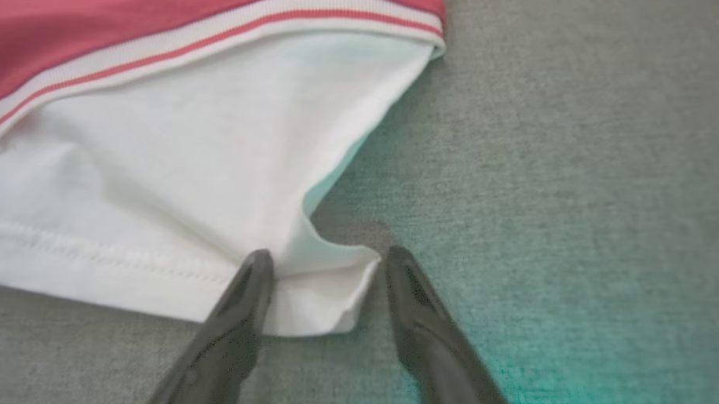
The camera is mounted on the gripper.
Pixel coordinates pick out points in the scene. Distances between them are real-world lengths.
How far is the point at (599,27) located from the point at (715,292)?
9.0 centimeters
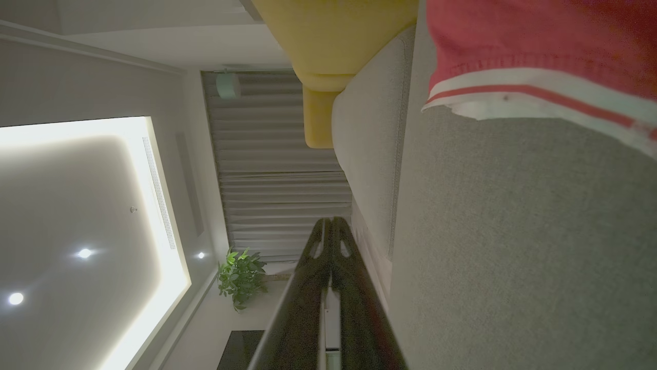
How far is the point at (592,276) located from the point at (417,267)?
19.9 centimeters
